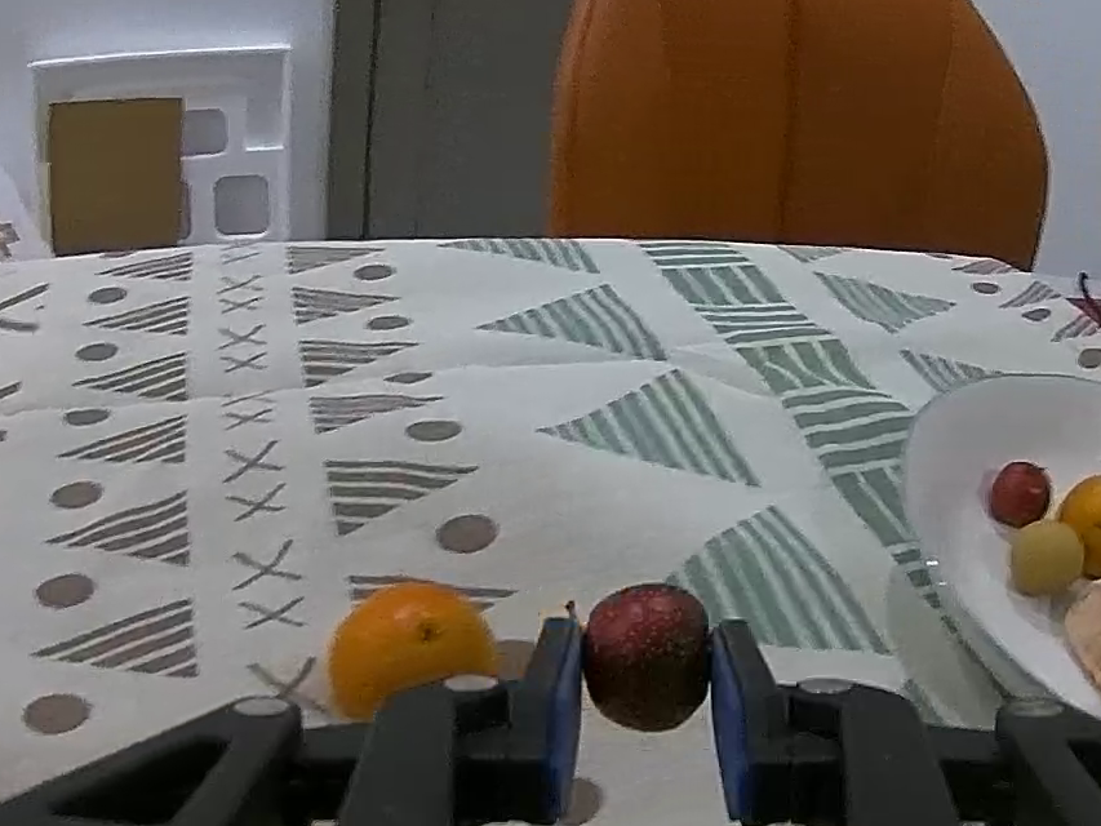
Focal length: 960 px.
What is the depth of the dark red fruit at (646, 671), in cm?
14.4
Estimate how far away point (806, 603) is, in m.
0.285
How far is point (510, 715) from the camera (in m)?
0.104
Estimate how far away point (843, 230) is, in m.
0.815
